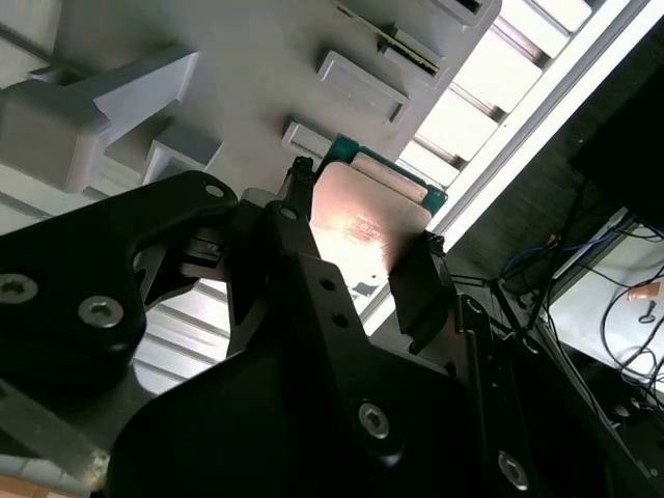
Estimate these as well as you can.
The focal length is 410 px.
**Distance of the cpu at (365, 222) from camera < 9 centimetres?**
No.

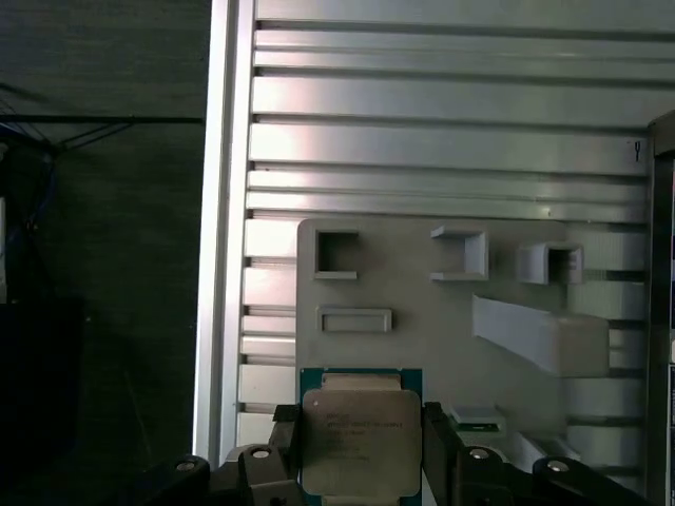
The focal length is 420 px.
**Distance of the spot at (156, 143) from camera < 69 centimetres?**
No.

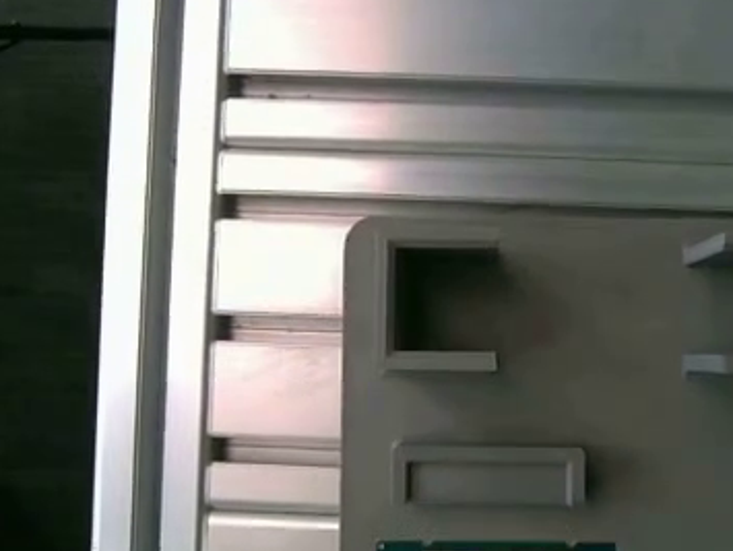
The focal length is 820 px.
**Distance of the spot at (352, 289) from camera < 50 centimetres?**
Yes.

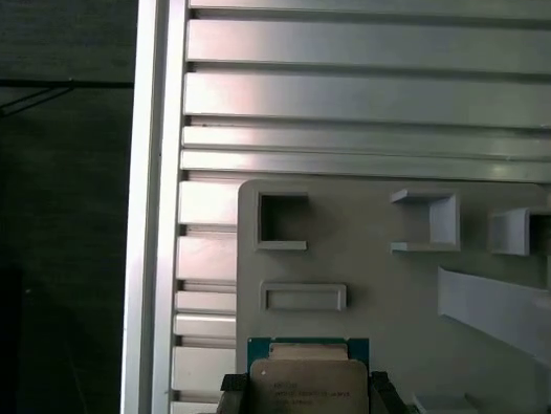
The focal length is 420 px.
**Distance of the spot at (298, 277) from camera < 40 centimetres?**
Yes.

